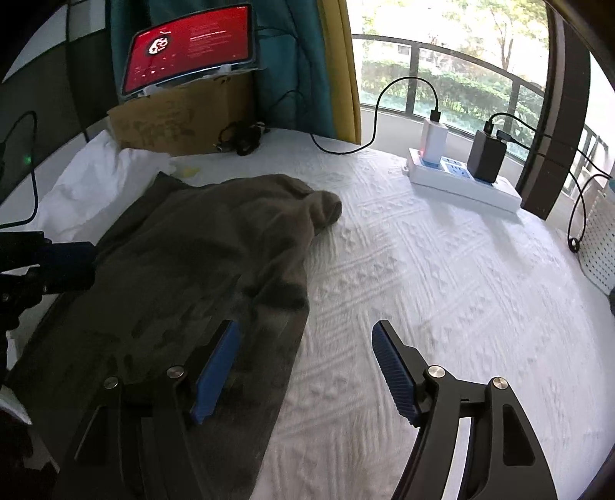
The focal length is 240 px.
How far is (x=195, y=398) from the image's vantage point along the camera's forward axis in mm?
62

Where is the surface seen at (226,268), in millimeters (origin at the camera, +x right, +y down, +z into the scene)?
(-55, 4, 157)

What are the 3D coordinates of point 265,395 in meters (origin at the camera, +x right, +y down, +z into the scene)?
(-0.022, 0.071, 0.111)

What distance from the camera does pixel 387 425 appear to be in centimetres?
10.9

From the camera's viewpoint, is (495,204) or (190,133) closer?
(495,204)

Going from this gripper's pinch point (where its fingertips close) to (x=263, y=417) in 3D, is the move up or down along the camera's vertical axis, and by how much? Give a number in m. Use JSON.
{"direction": "down", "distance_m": 0.046}

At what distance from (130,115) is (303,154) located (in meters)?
0.33

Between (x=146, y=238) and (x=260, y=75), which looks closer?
(x=146, y=238)

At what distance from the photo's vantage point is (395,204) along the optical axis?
24.5 cm

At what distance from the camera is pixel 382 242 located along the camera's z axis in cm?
20.5

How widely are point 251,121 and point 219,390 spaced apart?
424 millimetres

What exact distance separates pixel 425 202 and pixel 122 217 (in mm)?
346

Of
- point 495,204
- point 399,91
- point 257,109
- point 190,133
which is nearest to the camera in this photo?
point 495,204

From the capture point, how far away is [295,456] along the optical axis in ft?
0.33

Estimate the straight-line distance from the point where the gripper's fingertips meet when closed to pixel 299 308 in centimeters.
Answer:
1.8

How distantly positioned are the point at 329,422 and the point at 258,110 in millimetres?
486

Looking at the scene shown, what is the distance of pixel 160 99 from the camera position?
10.16 inches

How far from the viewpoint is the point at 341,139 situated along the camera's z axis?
0.37 metres

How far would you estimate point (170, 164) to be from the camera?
0.26 metres

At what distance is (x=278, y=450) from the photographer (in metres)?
0.10

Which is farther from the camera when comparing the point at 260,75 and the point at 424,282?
the point at 260,75

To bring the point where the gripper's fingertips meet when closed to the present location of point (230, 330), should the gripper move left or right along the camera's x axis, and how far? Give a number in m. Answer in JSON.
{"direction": "left", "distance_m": 0.035}

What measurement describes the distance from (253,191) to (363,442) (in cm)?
21.1

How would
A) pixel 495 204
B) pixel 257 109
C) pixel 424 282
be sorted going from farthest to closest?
pixel 257 109, pixel 495 204, pixel 424 282

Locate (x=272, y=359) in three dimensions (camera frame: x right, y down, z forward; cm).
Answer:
(-1.9, 5.3, 12.3)

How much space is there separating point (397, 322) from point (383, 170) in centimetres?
22.8

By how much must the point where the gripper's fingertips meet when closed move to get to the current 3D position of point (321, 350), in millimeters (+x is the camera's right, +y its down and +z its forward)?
(9, 19, 14)
